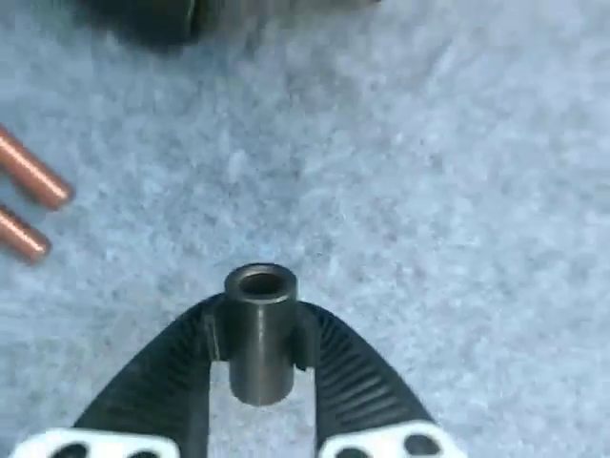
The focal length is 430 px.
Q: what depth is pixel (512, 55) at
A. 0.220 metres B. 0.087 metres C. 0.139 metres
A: C
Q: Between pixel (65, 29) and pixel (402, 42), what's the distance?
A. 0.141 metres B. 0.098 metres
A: B
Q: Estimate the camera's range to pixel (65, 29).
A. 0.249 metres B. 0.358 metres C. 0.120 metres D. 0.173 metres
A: C
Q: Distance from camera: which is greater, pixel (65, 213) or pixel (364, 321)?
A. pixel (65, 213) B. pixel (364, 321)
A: B
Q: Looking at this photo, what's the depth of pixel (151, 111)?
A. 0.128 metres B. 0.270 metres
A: A
